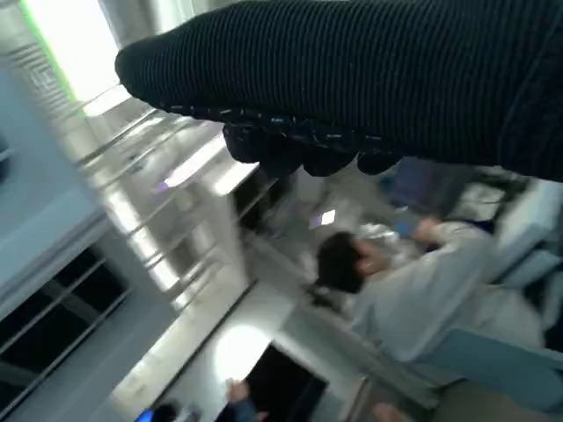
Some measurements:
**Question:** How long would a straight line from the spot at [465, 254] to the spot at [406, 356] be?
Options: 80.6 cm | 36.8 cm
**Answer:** 36.8 cm

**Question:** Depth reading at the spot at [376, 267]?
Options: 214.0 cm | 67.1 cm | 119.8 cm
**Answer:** 119.8 cm

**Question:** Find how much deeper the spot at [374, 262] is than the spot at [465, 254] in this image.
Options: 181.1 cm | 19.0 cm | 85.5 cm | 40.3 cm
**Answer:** 19.0 cm

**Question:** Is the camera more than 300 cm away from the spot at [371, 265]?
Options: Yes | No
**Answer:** No

